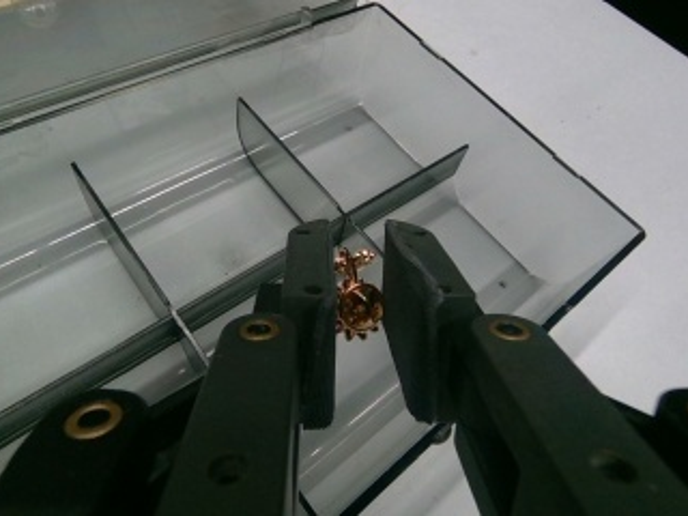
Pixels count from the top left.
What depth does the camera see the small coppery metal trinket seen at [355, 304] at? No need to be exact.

0.11 m.

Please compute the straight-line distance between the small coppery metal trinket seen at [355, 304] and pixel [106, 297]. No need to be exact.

0.08 m.

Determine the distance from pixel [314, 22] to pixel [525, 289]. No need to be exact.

0.12 m.

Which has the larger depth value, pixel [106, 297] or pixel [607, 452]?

Pixel [106, 297].

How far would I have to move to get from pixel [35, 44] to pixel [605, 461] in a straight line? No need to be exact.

0.24 m.

